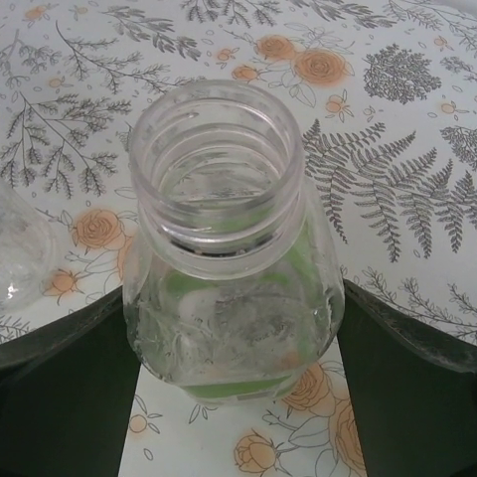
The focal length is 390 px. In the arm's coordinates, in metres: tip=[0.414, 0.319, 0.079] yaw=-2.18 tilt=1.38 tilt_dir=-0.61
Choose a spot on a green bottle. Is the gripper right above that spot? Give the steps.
Green bottle: at (235, 299)
Spot straight below the gripper: (245, 334)
Offset right in the picture ≈ 0.001 m
Offset up in the picture ≈ -0.025 m, ignoring height (the point only appears above the landing spot because of the viewpoint)
Picture right, in the arm's axes = (cos(yaw), sin(yaw)) = (cos(-2.18), sin(-2.18)) = (-0.572, -0.820)
Picture up, in the arm's axes = (-sin(yaw), cos(yaw)) = (0.820, -0.572)
Move = offset right * picture right + offset up * picture up = 0.001 * (-0.572, -0.820) + (-0.025) * (0.820, -0.572) = (-0.021, 0.013) m
New position = tip + move = (0.414, 0.319) + (-0.021, 0.013) = (0.393, 0.332) m
Distance to move = sqrt((-0.021)^2 + 0.013^2) = 0.025 m
Lined up (within 0.02 m)? 0.025 >= 0.02, so no
